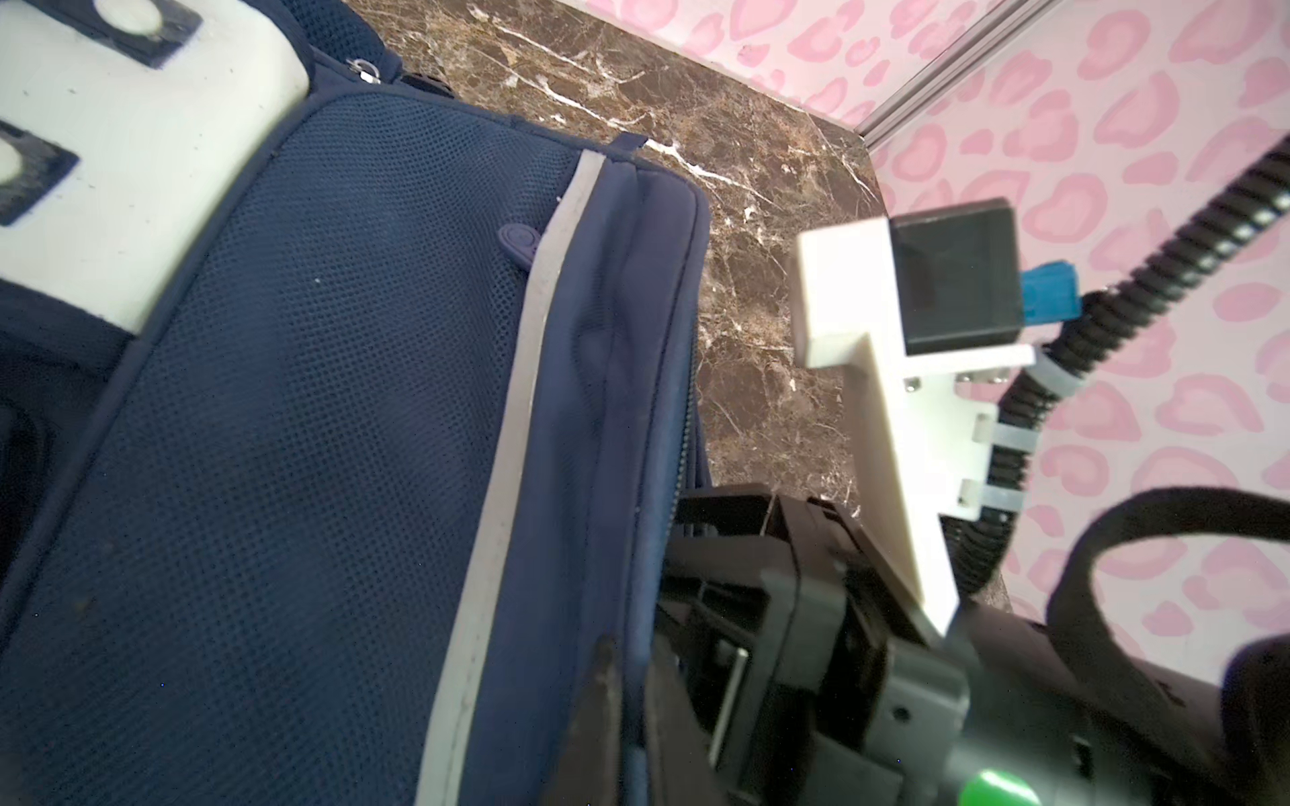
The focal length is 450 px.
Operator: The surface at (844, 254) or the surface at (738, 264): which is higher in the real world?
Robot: the surface at (844, 254)
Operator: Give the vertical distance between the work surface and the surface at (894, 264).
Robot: 22.8 cm
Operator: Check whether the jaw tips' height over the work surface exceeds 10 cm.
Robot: yes
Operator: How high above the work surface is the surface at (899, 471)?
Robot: 21.8 cm
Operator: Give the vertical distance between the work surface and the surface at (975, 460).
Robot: 22.1 cm
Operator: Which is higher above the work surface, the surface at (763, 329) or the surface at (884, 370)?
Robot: the surface at (884, 370)
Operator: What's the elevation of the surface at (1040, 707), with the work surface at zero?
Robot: 22.1 cm
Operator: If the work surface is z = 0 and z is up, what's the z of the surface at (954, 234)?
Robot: 23.7 cm
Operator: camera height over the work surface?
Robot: 27.3 cm
